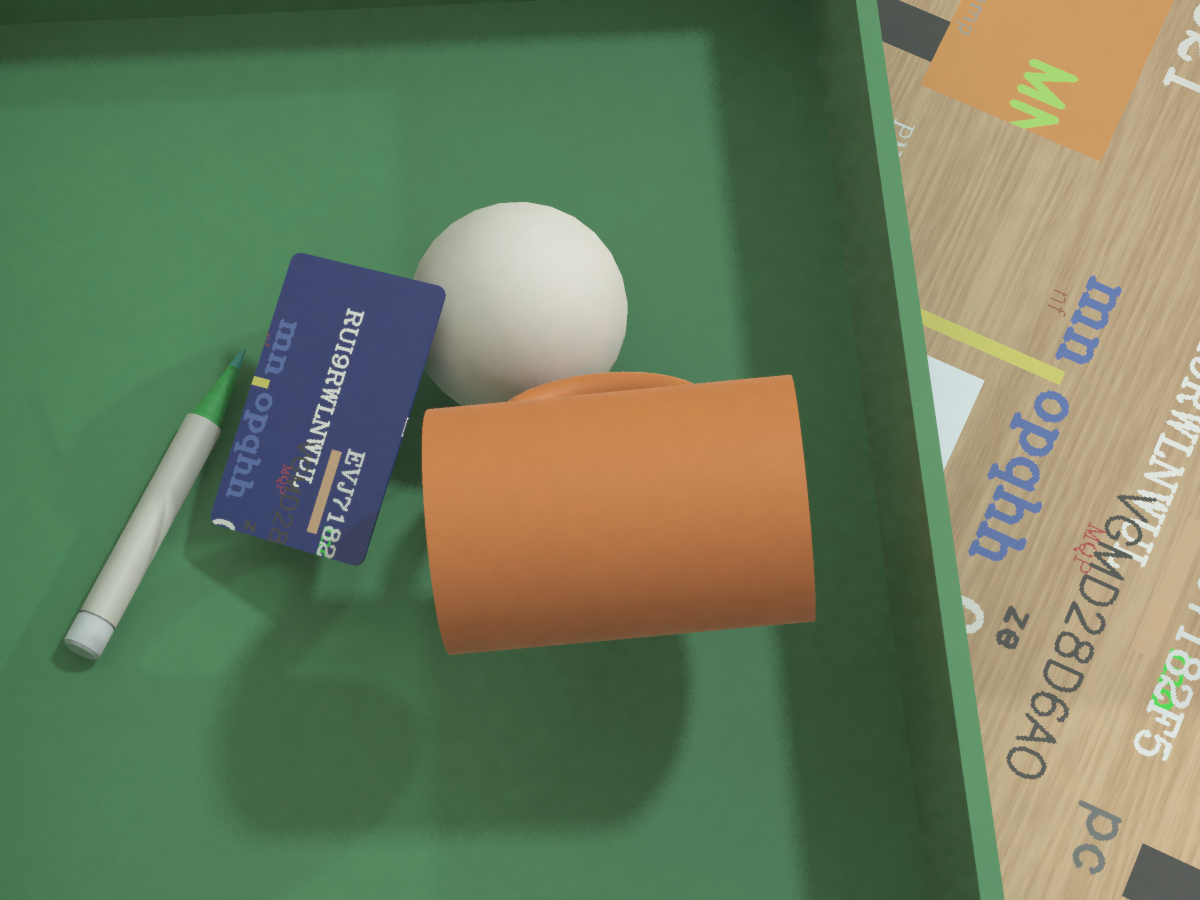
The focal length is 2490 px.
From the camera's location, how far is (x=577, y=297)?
2.401ft

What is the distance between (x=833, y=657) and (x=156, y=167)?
0.887ft

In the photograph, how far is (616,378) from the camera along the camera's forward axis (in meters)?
0.732

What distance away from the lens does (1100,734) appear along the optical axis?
75.4 cm

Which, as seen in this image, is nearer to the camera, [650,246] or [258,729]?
[258,729]

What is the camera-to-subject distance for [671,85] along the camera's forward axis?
2.724ft

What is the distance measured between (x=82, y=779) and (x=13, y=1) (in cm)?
26.1

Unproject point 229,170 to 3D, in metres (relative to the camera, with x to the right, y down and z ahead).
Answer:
(-0.121, -0.091, 0.811)

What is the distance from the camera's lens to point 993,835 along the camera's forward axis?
0.664 metres

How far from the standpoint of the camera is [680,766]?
29.19 inches

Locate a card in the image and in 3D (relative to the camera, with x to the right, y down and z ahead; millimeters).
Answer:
[328,407], at (-81, -13, 740)

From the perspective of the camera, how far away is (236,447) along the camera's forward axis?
0.748 m

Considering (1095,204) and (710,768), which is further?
(1095,204)

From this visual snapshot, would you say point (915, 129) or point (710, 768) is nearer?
point (710, 768)

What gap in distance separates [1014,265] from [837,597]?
0.132 meters

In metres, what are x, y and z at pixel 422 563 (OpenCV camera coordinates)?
(-0.054, 0.035, 0.762)

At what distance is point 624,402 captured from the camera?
66.6 cm

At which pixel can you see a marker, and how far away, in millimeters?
[151, 520], 751 millimeters
